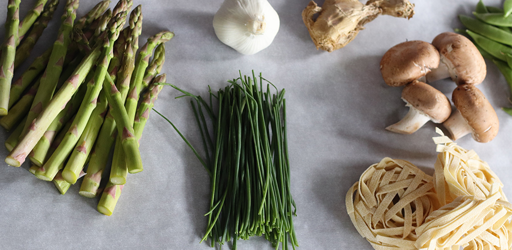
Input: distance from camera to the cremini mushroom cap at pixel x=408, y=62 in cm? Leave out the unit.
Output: 33.0
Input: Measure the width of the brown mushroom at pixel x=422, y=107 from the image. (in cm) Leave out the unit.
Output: 4.2
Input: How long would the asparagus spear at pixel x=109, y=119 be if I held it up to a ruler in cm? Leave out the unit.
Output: 13.9
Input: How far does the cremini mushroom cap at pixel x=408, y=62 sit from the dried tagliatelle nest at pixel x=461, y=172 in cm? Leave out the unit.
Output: 10.3
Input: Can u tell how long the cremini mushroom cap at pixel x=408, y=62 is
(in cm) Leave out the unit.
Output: 5.2
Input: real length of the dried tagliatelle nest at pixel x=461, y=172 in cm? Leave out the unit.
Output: 7.9
